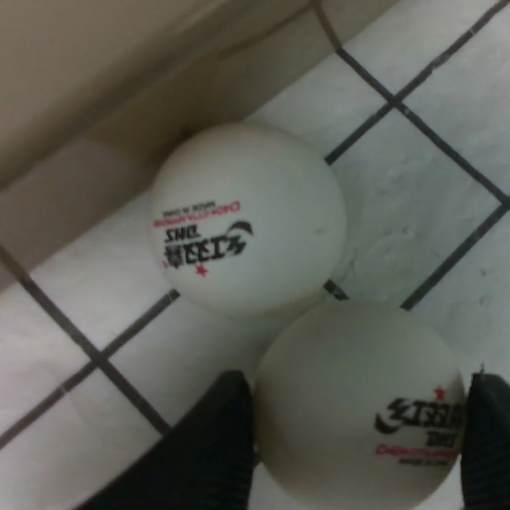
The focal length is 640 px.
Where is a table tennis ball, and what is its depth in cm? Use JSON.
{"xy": [360, 392], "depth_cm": 10.5}
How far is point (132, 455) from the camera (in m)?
0.13
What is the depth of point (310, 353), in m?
0.11
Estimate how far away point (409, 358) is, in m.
0.11
